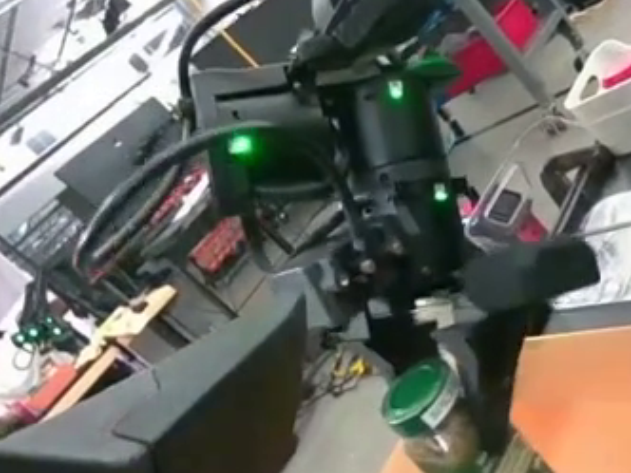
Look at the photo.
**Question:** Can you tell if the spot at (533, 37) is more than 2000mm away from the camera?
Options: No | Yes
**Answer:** Yes

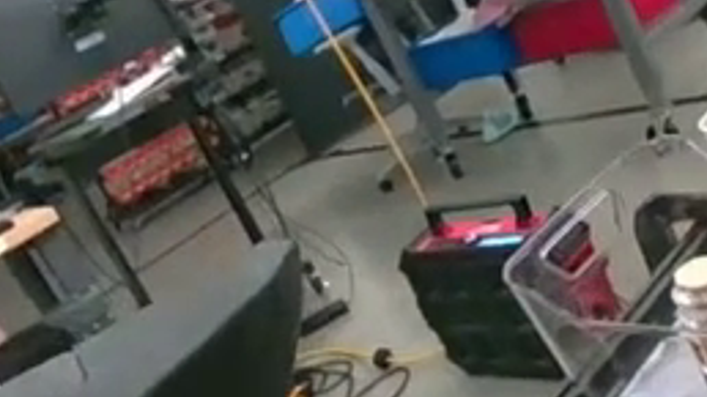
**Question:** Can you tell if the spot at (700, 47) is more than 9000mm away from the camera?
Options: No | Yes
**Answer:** No

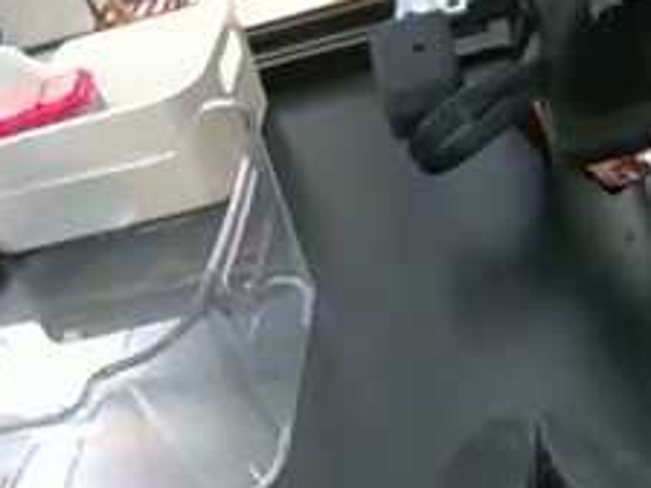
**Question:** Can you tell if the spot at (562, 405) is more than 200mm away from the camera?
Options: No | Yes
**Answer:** Yes

